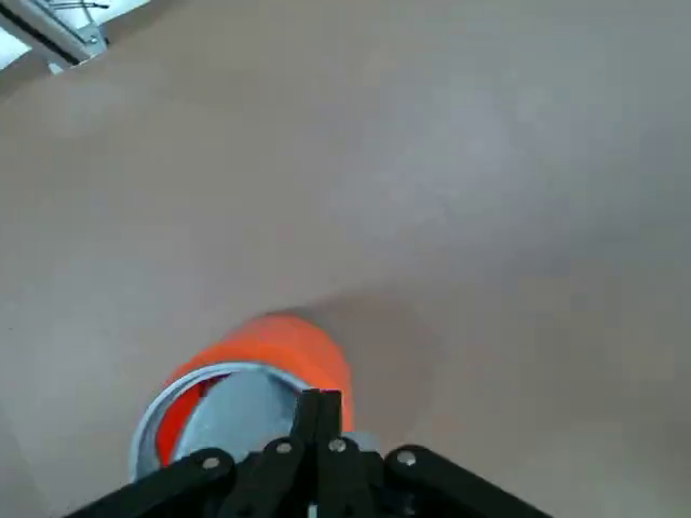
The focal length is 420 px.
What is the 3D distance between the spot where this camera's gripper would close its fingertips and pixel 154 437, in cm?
23.8

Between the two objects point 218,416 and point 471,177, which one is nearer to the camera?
point 218,416

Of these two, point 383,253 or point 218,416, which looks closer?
point 218,416

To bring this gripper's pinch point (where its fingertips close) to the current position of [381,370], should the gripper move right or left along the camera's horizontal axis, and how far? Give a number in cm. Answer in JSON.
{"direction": "right", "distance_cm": 5.2}

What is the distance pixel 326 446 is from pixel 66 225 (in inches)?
21.32

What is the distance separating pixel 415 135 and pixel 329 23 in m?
0.175

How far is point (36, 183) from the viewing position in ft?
1.691

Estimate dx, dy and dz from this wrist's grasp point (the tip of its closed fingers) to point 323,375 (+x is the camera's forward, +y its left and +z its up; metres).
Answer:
(0.224, 0.013, -0.049)

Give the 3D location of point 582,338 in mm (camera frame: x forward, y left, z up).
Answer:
(528, -299, -99)

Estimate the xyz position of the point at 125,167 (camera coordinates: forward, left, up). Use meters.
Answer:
(0.516, 0.275, 0.116)

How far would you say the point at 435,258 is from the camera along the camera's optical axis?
524mm

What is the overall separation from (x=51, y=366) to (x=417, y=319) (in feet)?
1.521

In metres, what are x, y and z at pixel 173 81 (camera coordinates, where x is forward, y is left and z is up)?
(0.515, 0.215, 0.223)

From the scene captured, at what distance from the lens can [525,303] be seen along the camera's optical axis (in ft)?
1.726

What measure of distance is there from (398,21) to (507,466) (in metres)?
0.580

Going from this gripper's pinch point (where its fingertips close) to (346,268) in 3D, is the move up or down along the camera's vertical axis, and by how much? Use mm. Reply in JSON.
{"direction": "up", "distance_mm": 46}

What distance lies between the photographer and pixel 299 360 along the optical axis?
1.182 ft

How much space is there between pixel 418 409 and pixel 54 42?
23.62 inches

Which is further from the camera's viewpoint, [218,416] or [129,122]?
[129,122]

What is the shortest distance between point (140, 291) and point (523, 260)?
48.1cm

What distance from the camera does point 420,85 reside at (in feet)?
1.704

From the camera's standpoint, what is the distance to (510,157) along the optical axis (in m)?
0.522

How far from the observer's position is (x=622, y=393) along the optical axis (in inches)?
20.85

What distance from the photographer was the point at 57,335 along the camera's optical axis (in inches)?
20.48

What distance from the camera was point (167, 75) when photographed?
0.515 metres
